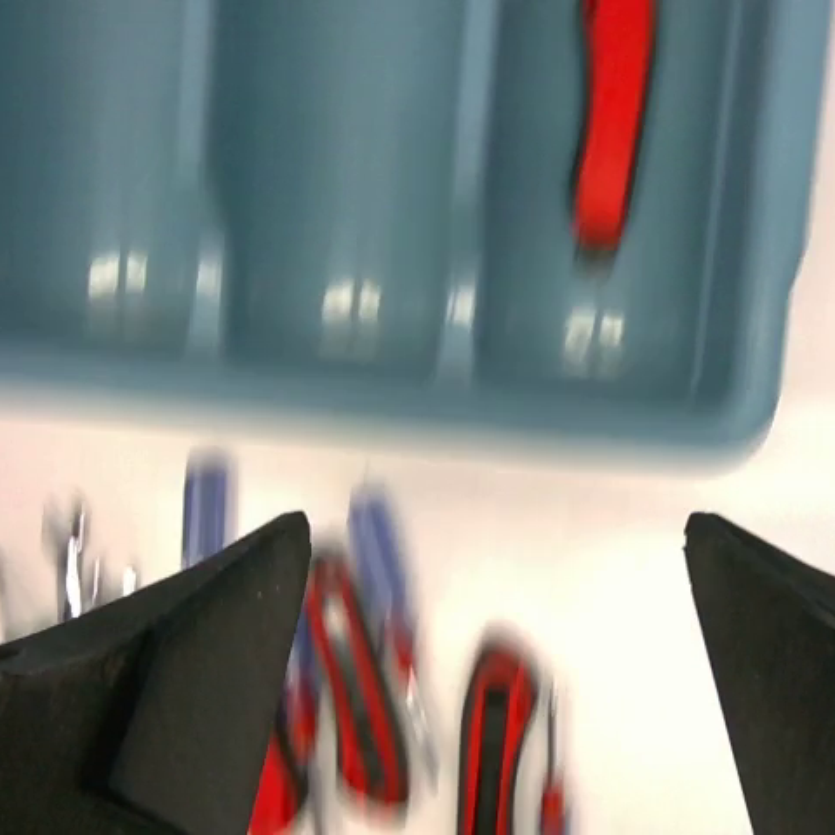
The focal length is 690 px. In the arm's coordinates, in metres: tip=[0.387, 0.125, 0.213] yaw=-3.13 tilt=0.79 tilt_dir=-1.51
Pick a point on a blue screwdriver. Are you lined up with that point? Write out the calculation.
Blue screwdriver: pixel (374, 538)
Spot straight below the gripper: (519, 443)
Offset right in the picture ≈ -0.079 m
Offset up in the picture ≈ -0.051 m
Picture right, in the arm's axes = (cos(yaw), sin(yaw)) = (cos(-3.13), sin(-3.13)) = (-1.000, -0.012)
Picture up, in the arm's axes = (-sin(yaw), cos(yaw)) = (0.012, -1.000)
Move = offset right × picture right + offset up × picture up = -0.079 × (-1.000, -0.012) + (-0.051) × (0.012, -1.000) = (0.078, 0.052) m
Target = tip + move = (0.387, 0.125) + (0.078, 0.052) = (0.465, 0.177) m
Length of the move = √(0.078² + 0.052²) = 0.094 m
Lined up (within 0.02 m)? 0.094 ≥ 0.02, so no
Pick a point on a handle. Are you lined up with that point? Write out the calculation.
Handle: pixel (374, 769)
Spot straight below the gripper: (519, 443)
Offset right in the picture ≈ -0.081 m
Offset up in the picture ≈ -0.182 m
Picture right, in the arm's axes = (cos(yaw), sin(yaw)) = (cos(-3.13), sin(-3.13)) = (-1.000, -0.012)
Picture up, in the arm's axes = (-sin(yaw), cos(yaw)) = (0.012, -1.000)
Move = offset right × picture right + offset up × picture up = -0.081 × (-1.000, -0.012) + (-0.182) × (0.012, -1.000) = (0.079, 0.183) m
Target = tip + move = (0.387, 0.125) + (0.079, 0.183) = (0.466, 0.308) m
Length of the move = √(0.079² + 0.183²) = 0.199 m
Lined up (within 0.02 m)? 0.199 ≥ 0.02, so no
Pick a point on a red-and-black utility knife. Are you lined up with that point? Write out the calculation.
Red-and-black utility knife: pixel (501, 700)
Spot straight below the gripper: (519, 443)
Offset right in the picture ≈ -0.011 m
Offset up in the picture ≈ -0.139 m
Picture right, in the arm's axes = (cos(yaw), sin(yaw)) = (cos(-3.13), sin(-3.13)) = (-1.000, -0.012)
Picture up, in the arm's axes = (-sin(yaw), cos(yaw)) = (0.012, -1.000)
Move = offset right × picture right + offset up × picture up = -0.011 × (-1.000, -0.012) + (-0.139) × (0.012, -1.000) = (0.009, 0.139) m
Target = tip + move = (0.387, 0.125) + (0.009, 0.139) = (0.396, 0.264) m
Length of the move = √(0.009² + 0.139²) = 0.139 m
Lined up (within 0.02 m)? 0.139 ≥ 0.02, so no
